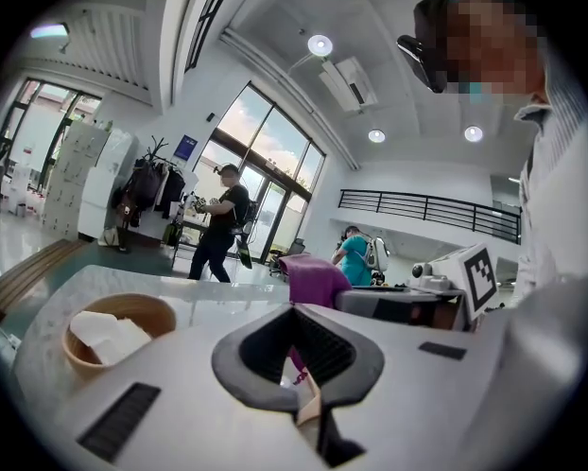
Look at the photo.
What depth does the camera see the spot at pixel (168,266) at, in metres? -> 1.74 m.
Identify whichever of the spot at pixel (378,158) and the spot at pixel (199,113) lies farther from the camera. -> The spot at pixel (378,158).
For the log: distance between the spot at pixel (245,279) and the spot at pixel (222,305), in metres? -> 2.46 m.
Camera distance of the spot at pixel (222,305), in metres? -> 0.44 m.
Kindly provide the distance between the spot at pixel (378,158) and the spot at pixel (168,266). (in metres) -> 6.97 m.
In this picture, how far from the camera is the spot at pixel (245,279), in metres? -> 2.70 m.
which is deeper the spot at pixel (251,297) or the spot at pixel (405,199) -> The spot at pixel (405,199).
